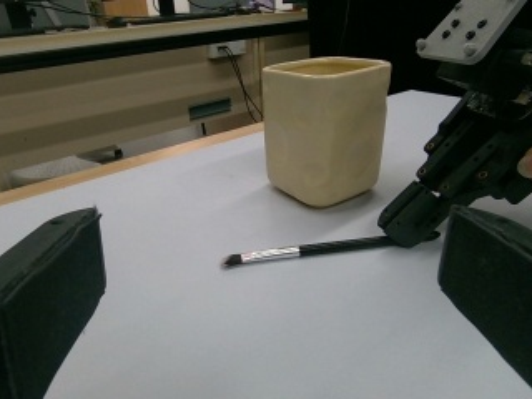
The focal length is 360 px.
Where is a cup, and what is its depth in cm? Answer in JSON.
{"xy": [325, 127], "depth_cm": 26.5}
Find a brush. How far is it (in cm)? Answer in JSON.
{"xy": [305, 250], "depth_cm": 25.2}
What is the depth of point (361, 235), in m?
0.27
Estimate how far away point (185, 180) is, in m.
0.38
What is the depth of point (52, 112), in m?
1.28
